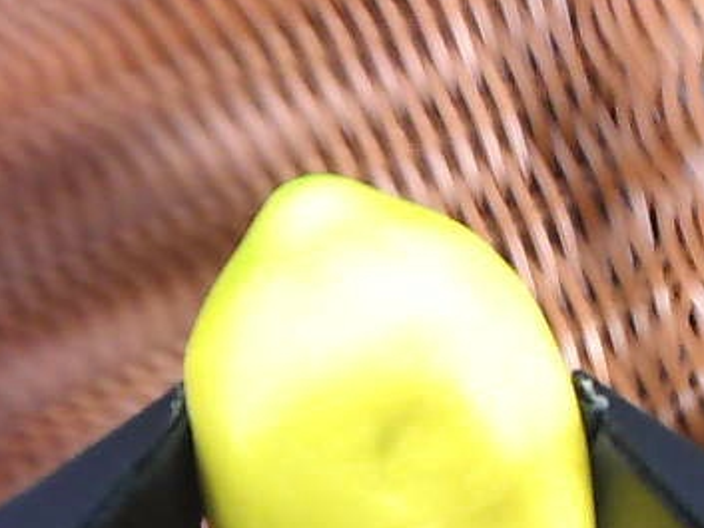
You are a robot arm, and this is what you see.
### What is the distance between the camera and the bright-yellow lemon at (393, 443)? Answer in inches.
The bright-yellow lemon at (393, 443) sits about 4.1 inches away.

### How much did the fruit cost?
Can't tell from the photo.

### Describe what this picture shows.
A bright yellow lemon-like fruit is seen up close between two dark gripper fingers, with a brown woven surface behind it.

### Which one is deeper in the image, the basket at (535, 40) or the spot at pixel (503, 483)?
I think the basket at (535, 40).

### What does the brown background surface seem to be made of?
It seems to be made of woven wicker or a similar material.

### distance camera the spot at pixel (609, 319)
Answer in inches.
It's about 6.7 inches away.

